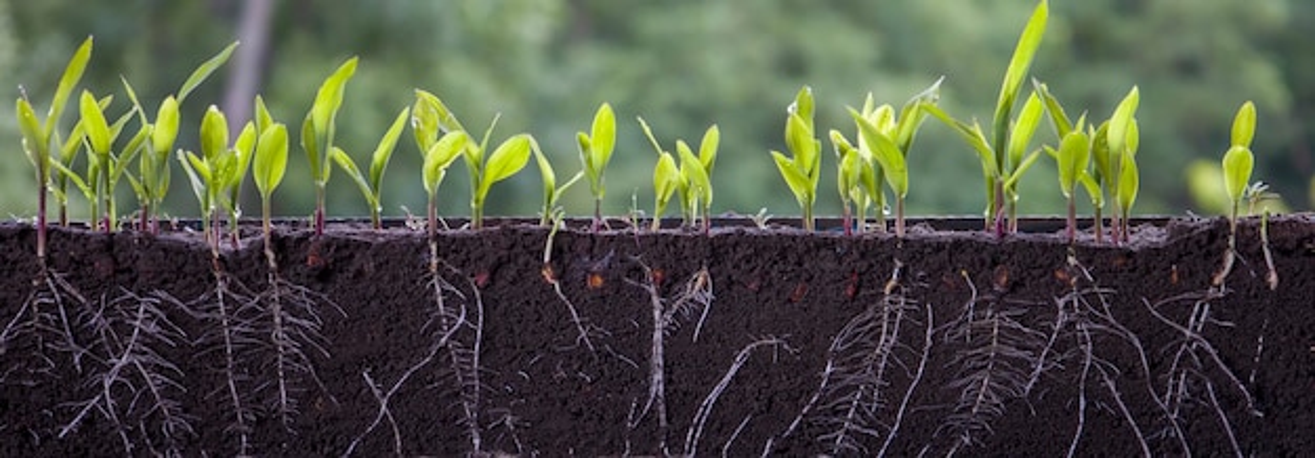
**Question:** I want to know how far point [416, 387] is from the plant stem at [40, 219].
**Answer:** Around 23 cm.

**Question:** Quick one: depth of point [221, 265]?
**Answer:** Around 125 cm.

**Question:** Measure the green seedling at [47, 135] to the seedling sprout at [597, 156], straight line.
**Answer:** Around 31 cm.

